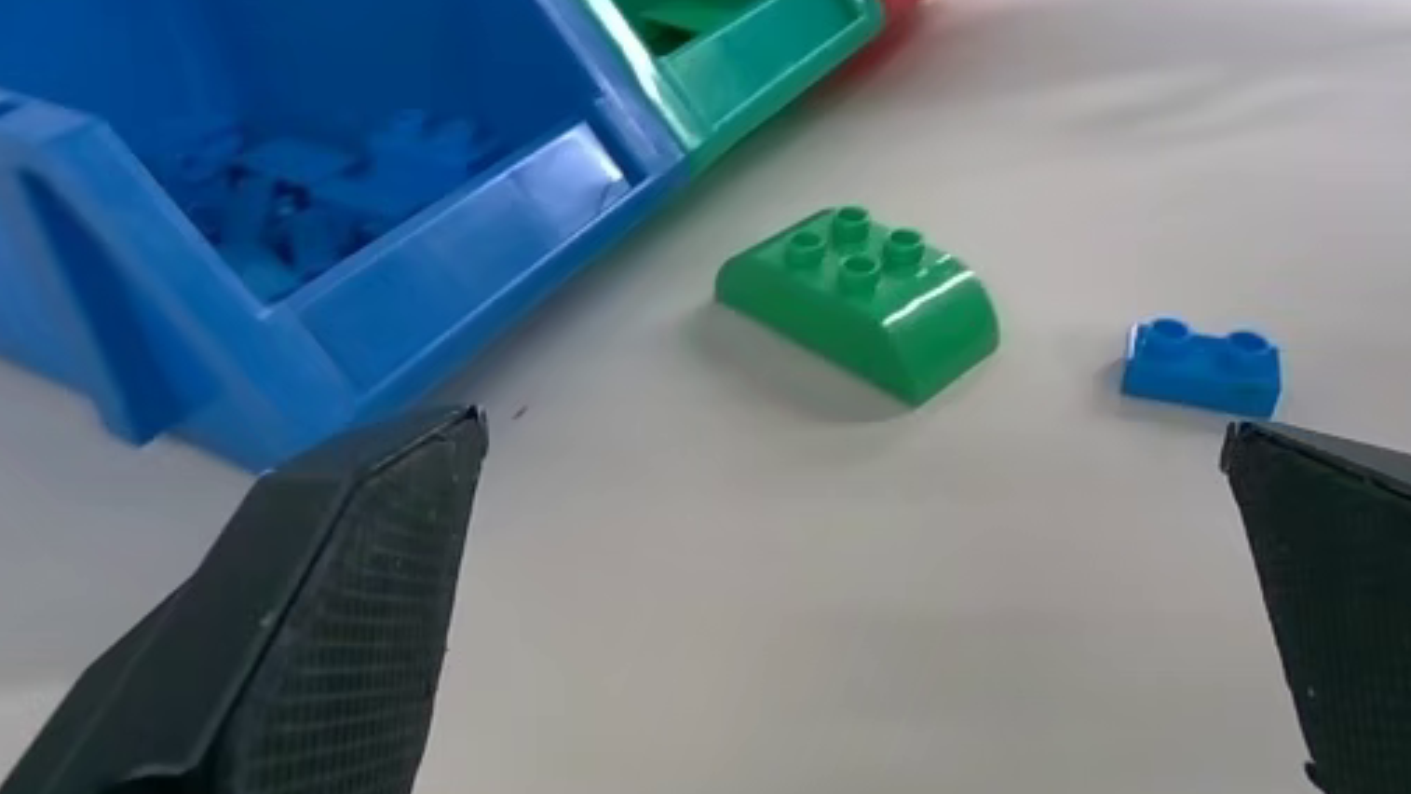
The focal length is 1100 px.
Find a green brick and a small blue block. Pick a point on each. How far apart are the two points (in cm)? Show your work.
Green brick: pixel (870, 294), depth ≈ 24.3 cm
Small blue block: pixel (1230, 376), depth ≈ 22.9 cm
Offset in the image plane ≈ 7.7 cm
Depth offset = 24.3 − 22.9 = 1.4 cm
Distance = √(offset in the image plane² + depth offset²) = √(7.7² + 1.4²) = 7.8 cm
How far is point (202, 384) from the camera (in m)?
0.191
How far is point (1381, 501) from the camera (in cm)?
7.8
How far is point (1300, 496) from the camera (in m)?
0.090
